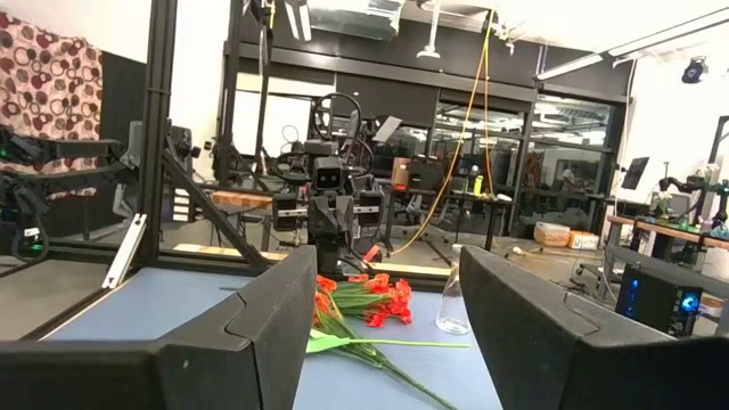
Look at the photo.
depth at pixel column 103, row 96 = 3.43 m.
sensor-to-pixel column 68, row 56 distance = 3.02 m.
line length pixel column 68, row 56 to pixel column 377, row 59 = 3.19 m.
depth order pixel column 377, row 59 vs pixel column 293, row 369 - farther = Pixel column 377, row 59.
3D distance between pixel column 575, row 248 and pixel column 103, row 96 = 6.01 m.
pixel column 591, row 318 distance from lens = 0.06 m.
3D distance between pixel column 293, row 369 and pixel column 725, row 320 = 3.52 m.
